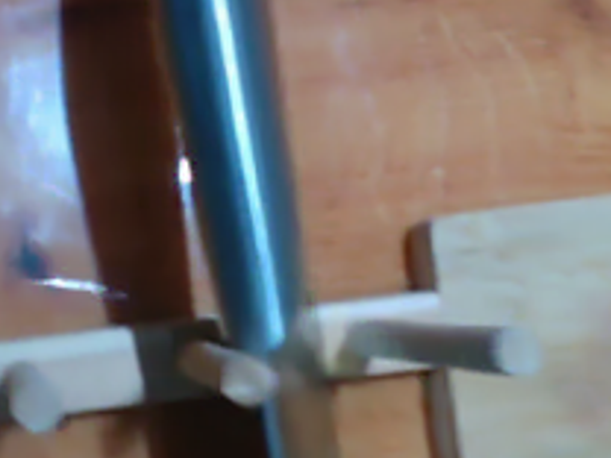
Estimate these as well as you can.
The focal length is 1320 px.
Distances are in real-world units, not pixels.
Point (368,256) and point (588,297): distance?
5.6 cm.

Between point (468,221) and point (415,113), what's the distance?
3.6 cm.

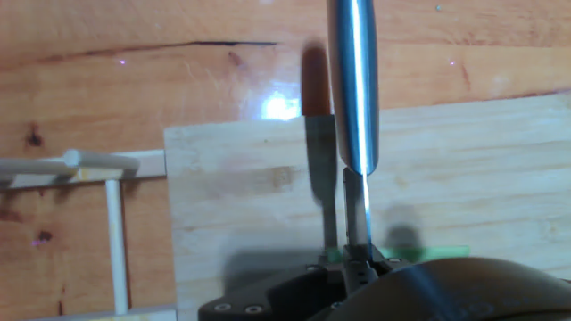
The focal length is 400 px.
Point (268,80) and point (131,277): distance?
18.1 cm.

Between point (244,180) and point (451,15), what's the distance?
21.3 cm.

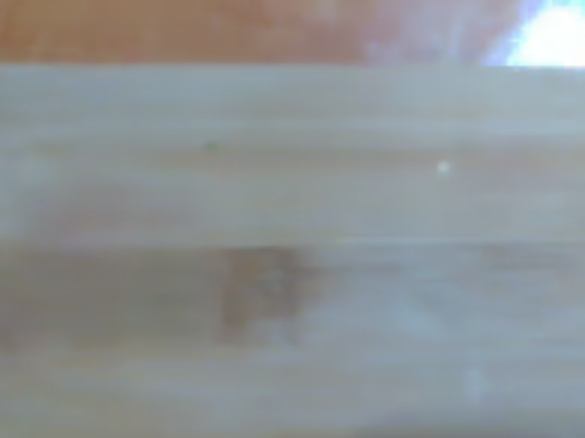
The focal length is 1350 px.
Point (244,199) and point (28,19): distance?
6.5 cm.

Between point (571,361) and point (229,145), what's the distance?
7.9 cm.

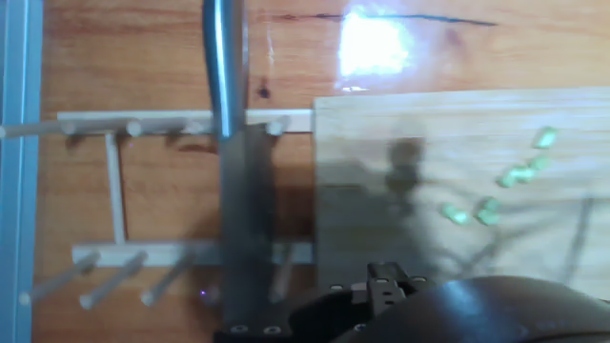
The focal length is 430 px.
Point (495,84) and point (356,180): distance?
14.0 cm.

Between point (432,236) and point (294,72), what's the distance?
18.2 cm.

